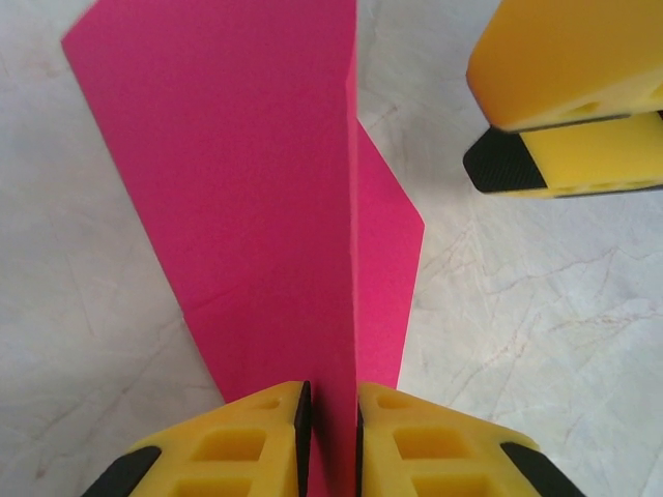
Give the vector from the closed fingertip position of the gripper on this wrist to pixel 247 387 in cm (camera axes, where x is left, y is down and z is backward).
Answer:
(2.2, 0.3, -1.8)

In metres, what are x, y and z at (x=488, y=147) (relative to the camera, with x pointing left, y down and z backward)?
(-0.054, -0.034, -0.135)

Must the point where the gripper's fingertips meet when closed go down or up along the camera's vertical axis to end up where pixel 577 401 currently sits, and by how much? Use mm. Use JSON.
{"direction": "down", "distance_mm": 26}

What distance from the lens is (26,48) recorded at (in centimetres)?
12.1

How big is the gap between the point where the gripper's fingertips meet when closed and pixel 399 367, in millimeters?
48

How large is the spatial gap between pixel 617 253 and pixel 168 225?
0.223 m

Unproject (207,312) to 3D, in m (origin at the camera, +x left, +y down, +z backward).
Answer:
(0.033, 0.018, -0.115)

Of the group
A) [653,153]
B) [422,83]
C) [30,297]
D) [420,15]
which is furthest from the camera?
[420,15]

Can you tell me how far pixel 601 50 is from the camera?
5.7cm

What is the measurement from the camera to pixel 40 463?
89 millimetres

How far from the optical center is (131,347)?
0.105 m

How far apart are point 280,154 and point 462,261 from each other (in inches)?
3.31

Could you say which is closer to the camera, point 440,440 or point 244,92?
point 440,440

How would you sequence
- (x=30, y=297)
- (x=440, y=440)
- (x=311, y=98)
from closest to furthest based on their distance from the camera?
1. (x=440, y=440)
2. (x=30, y=297)
3. (x=311, y=98)

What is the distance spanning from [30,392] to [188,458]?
57 mm

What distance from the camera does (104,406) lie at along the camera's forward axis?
9.8cm

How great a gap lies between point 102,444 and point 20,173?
0.074 metres

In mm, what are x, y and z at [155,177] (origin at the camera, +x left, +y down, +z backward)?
(51, -22, -122)

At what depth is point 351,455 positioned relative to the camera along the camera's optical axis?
3.03 inches

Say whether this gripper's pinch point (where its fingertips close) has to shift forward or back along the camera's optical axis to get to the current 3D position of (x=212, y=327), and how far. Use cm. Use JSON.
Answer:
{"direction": "forward", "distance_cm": 2.1}

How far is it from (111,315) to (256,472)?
0.223 ft

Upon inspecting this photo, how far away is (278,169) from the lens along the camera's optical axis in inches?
5.41

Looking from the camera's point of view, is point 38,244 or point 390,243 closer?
point 38,244

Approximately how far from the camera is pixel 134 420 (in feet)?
0.326

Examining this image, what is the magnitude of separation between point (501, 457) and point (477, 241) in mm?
123

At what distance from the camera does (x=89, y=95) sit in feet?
0.405

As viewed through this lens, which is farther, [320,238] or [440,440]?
[320,238]
